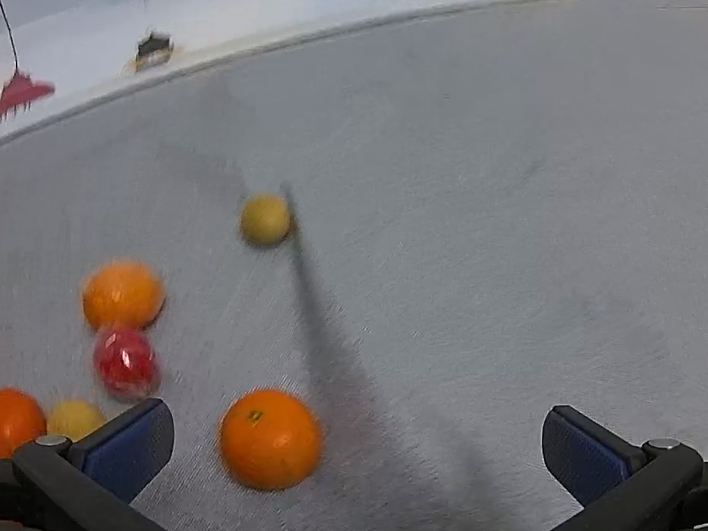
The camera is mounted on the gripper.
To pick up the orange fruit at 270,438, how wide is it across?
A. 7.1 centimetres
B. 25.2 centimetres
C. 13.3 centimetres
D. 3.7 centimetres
D. 3.7 centimetres
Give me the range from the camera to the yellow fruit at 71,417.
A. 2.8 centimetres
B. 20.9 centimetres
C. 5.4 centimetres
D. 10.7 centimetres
B. 20.9 centimetres
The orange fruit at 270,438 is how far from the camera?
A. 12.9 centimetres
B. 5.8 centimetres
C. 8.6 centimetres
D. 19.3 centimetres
D. 19.3 centimetres
